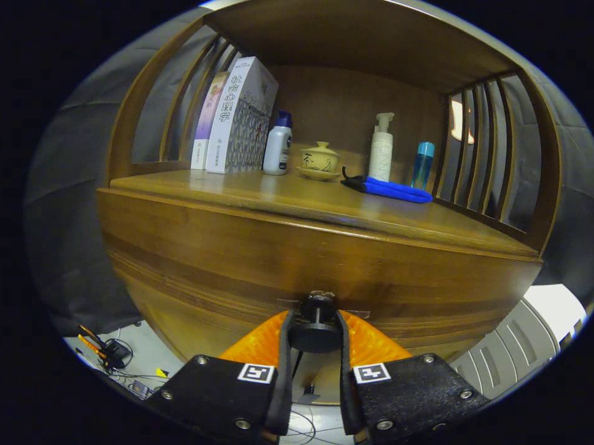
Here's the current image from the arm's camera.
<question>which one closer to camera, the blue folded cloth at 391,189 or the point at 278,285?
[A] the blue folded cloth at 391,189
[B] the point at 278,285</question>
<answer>B</answer>
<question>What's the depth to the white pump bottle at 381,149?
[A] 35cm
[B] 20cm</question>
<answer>A</answer>
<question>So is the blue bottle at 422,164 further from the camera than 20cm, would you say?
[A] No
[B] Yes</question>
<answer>B</answer>
